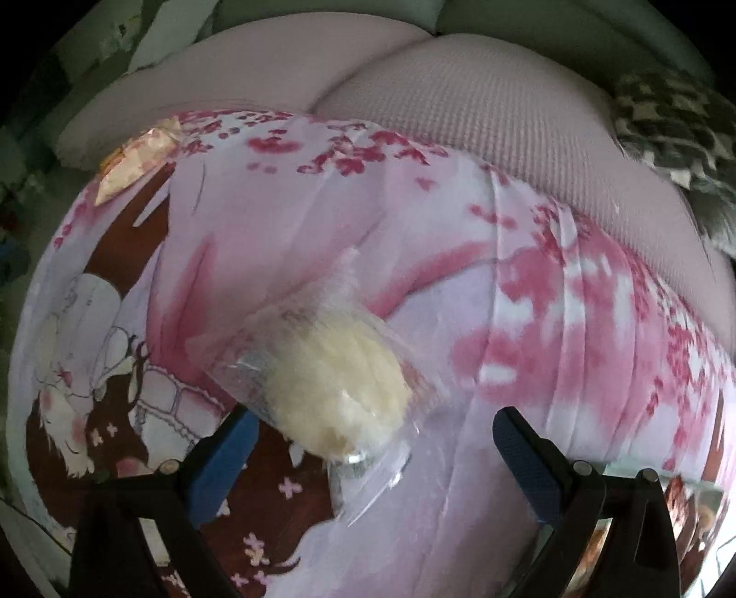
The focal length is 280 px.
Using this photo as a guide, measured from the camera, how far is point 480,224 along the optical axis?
0.493 ft

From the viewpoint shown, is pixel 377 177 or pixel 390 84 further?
pixel 390 84

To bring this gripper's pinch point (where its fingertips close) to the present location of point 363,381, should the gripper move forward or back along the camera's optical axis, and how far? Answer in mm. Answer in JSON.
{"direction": "back", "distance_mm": 37}

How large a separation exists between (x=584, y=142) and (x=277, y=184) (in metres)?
0.297

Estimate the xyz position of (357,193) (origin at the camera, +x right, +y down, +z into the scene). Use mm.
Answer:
(-10, -77, 155)

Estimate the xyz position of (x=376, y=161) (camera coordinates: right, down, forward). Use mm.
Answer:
(2, -107, 164)

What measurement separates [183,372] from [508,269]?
0.606ft

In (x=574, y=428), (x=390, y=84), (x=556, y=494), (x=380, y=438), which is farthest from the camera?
(x=390, y=84)

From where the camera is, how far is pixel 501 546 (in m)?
0.101

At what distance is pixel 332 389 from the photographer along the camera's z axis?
88 mm

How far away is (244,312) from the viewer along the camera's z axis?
0.439 feet

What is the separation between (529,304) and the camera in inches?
5.37

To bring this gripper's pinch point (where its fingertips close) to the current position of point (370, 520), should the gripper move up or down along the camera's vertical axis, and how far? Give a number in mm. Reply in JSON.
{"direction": "down", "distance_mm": 54}

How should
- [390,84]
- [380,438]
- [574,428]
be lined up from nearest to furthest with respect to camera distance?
[380,438]
[574,428]
[390,84]

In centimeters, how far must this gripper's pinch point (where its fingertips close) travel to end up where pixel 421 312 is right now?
4.8

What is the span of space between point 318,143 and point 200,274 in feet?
0.406

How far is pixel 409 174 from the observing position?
0.524 ft

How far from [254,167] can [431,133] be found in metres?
0.142

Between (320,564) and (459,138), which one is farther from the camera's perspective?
(459,138)

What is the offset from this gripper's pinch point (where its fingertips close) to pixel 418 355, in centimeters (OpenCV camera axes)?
(2.0, -2.2, 0.0)

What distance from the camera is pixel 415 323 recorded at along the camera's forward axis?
13.3 cm

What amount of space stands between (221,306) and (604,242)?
258mm

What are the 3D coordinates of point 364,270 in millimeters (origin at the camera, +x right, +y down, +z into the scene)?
(-4, -27, 141)

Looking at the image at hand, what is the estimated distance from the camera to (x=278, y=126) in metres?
0.183

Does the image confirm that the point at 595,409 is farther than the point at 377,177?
No

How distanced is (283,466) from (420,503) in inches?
2.60

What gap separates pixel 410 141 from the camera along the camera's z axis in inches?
6.88
